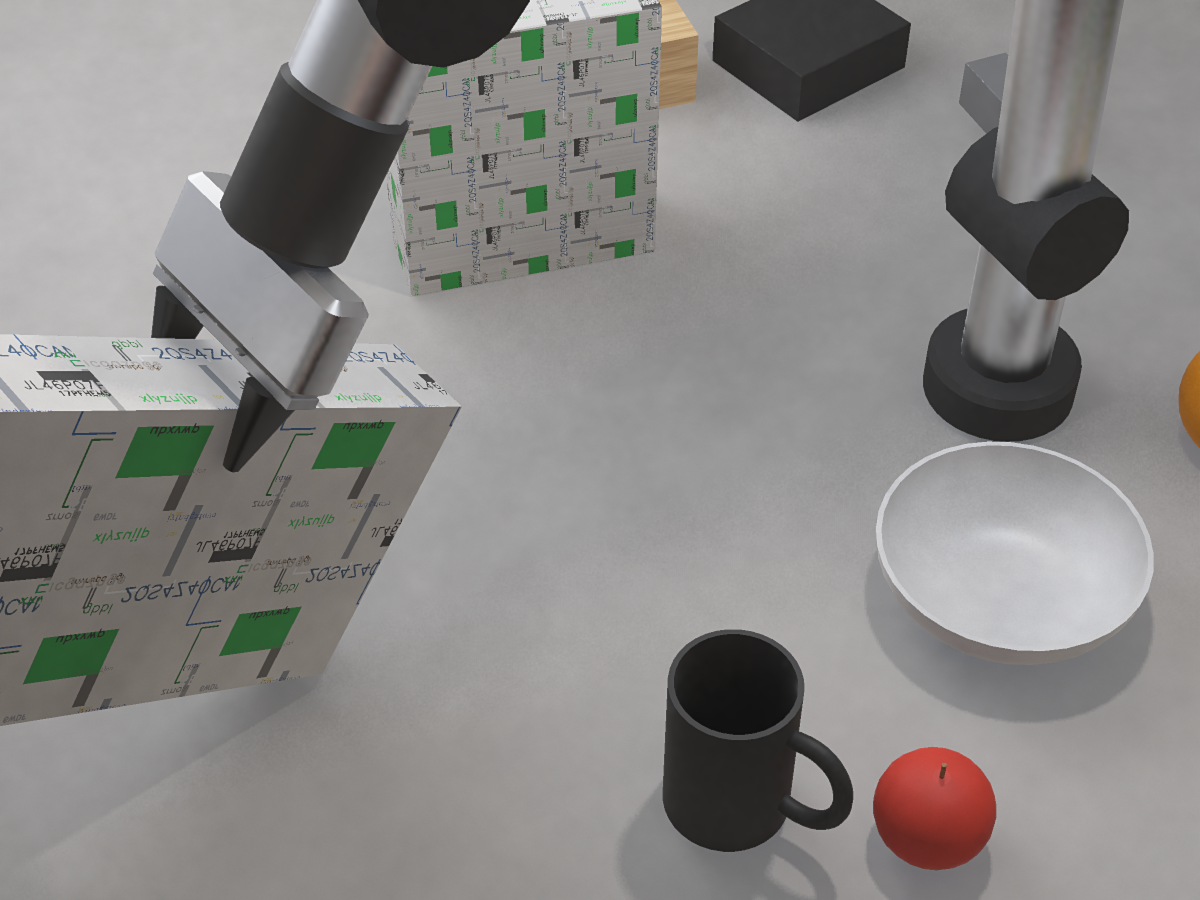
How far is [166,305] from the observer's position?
88.5 cm

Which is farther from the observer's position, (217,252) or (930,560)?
(930,560)

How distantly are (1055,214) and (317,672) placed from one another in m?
0.472

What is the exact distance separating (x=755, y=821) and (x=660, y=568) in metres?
0.192

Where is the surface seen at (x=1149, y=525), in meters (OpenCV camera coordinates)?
(0.323, 0.044, 1.142)

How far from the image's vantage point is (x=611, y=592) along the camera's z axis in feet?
3.631

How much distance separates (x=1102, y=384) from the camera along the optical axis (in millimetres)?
1223

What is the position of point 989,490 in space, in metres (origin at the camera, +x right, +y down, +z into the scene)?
(0.227, 0.024, 1.134)

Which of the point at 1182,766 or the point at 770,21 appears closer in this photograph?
the point at 1182,766

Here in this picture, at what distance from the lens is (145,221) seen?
4.360 feet

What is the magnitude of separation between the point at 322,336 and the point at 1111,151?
0.753 meters

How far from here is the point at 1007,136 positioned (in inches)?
41.58

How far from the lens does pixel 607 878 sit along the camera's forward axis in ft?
3.215

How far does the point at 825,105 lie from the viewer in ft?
4.642

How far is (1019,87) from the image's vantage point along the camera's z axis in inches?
40.47

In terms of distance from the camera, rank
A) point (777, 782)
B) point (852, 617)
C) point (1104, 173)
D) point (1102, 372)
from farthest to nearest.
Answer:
point (1104, 173)
point (1102, 372)
point (852, 617)
point (777, 782)

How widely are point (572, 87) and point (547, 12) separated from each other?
0.169 feet
